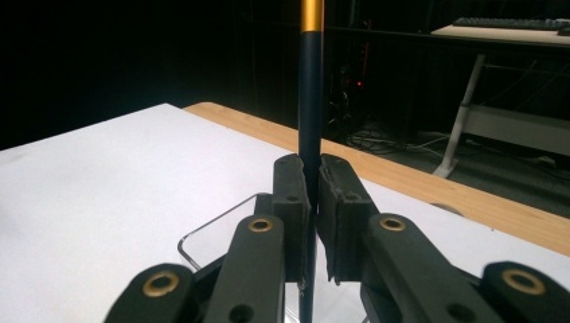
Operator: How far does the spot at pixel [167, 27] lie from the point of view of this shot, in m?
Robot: 1.065 meters.
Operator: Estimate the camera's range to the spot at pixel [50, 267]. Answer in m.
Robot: 0.254 meters.
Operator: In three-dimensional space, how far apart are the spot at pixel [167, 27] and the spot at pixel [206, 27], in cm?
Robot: 18.8 centimeters.
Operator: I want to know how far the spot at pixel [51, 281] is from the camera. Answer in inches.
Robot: 9.5 inches.
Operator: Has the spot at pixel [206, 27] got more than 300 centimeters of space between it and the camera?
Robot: No.
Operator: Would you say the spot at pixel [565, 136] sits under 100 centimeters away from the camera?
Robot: No.
